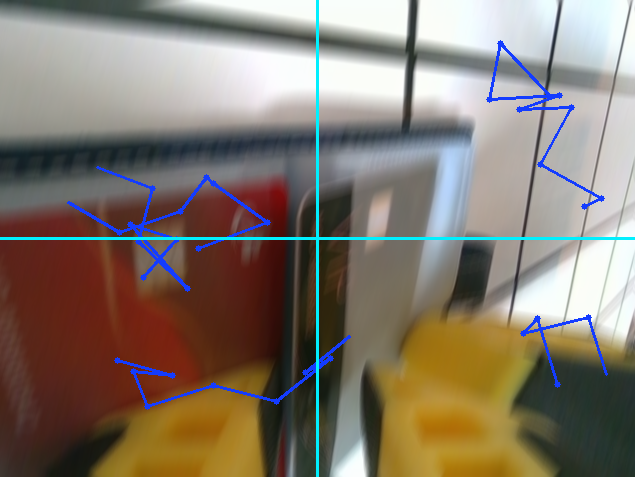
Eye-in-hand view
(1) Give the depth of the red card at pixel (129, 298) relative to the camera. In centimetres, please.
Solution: ~6.2 centimetres
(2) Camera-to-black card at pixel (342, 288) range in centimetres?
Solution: ~8.6 centimetres
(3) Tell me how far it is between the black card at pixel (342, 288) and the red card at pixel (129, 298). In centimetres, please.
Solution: ~4.3 centimetres
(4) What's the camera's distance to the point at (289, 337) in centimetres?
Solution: ~8.1 centimetres
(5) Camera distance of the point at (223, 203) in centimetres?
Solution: ~6.7 centimetres
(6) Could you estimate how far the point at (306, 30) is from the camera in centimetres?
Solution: ~8.5 centimetres
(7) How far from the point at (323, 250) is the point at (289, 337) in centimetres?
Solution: ~2.0 centimetres
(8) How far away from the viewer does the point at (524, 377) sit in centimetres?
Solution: ~9.5 centimetres
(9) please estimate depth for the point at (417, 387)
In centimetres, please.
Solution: ~7.8 centimetres
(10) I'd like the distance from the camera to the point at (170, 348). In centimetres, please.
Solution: ~6.9 centimetres
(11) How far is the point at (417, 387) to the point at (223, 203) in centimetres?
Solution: ~5.2 centimetres
